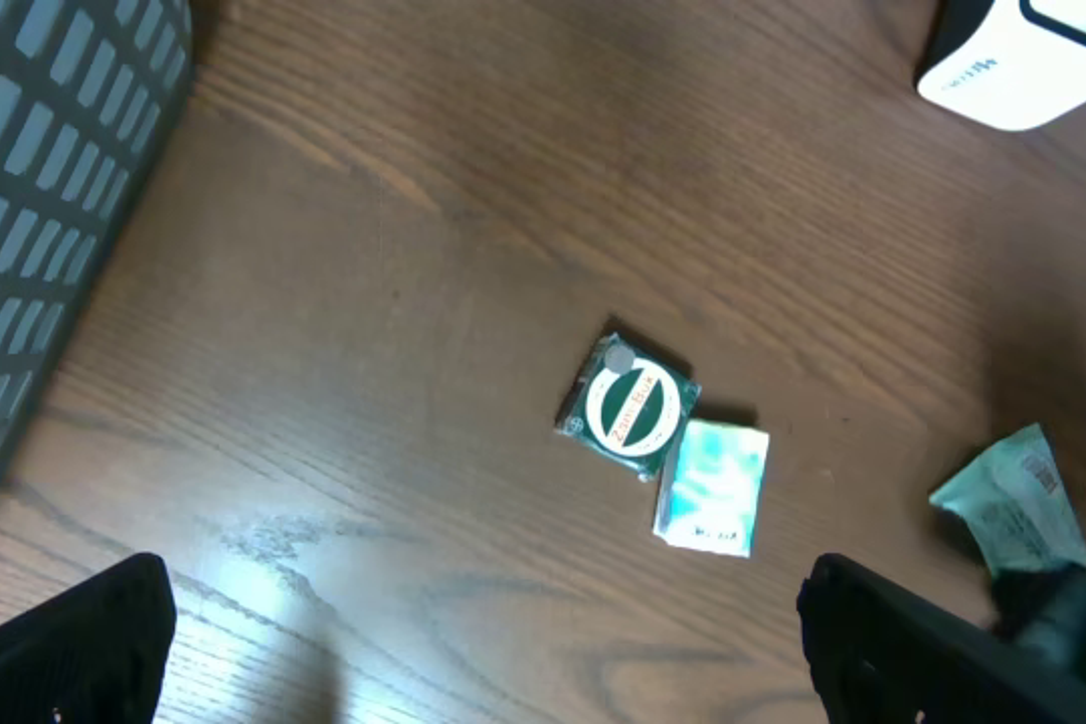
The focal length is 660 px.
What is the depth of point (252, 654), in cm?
37.6
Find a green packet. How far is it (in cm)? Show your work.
Position in the image: (626, 409)
Edge pixels: (578, 377), (676, 433)
Span in the image = sqrt((676 - 578)^2 + (433 - 377)^2) = 113 px
Actual span: about 6.6 cm
Depth = focal length * actual span / span in the image = 660 * 6.6 / 113 = 38.5 cm
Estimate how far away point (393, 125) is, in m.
0.39
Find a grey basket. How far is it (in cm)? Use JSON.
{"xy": [9, 99], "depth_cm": 21.3}
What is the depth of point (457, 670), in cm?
38.9
